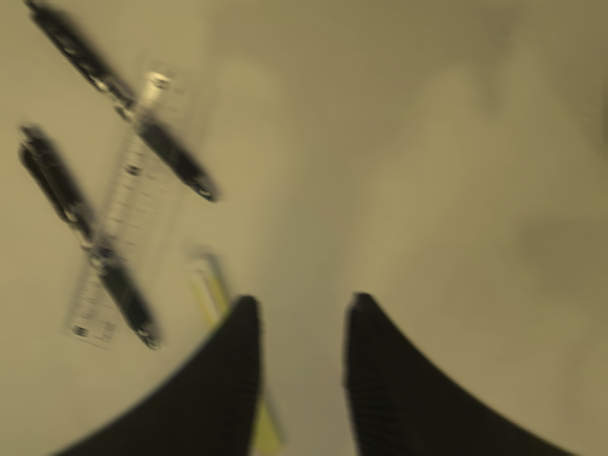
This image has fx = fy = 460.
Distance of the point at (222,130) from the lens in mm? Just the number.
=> 267
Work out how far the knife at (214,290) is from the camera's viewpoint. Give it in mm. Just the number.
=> 267
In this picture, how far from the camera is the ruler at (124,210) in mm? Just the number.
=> 267
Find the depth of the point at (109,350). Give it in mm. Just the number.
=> 287
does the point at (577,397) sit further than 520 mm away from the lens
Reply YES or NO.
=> NO
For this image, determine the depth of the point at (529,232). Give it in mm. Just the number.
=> 266
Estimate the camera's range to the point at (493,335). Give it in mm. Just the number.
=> 274
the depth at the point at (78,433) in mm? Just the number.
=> 296
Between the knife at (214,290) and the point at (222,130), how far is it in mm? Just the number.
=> 92
